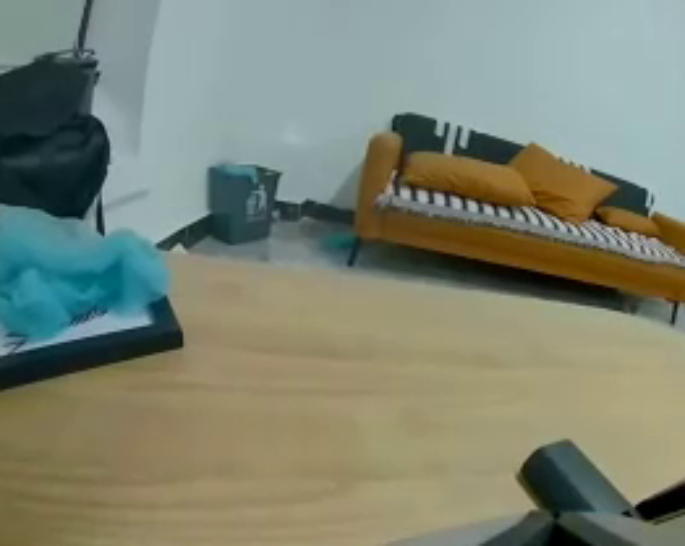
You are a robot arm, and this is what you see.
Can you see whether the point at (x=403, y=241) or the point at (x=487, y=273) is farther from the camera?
point at (x=487, y=273)

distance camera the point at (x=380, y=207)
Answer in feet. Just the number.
5.1

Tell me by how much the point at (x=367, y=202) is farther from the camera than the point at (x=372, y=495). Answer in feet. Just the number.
4.5

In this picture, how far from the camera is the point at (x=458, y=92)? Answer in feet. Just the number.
6.5

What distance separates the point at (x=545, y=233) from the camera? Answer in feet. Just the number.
4.9

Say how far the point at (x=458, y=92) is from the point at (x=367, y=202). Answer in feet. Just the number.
3.0

